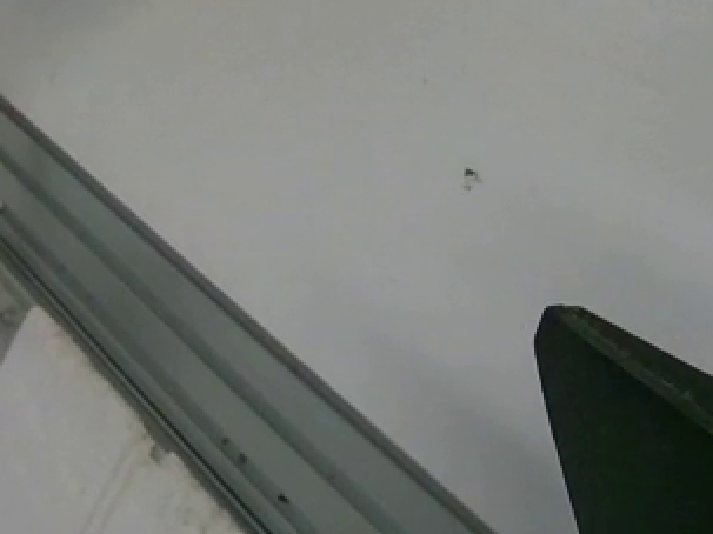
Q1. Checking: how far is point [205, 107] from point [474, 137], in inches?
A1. Roughly 6.8in in a straight line.

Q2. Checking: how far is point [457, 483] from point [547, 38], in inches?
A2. Roughly 7.5in in a straight line.

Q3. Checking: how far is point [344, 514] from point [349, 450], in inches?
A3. Roughly 1.1in in a straight line.

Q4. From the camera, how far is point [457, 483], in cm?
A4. That's 39.2cm.

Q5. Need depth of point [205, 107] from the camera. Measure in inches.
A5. Its depth is about 20.1in.

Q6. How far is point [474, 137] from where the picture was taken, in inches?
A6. The camera is 16.2in from point [474, 137].

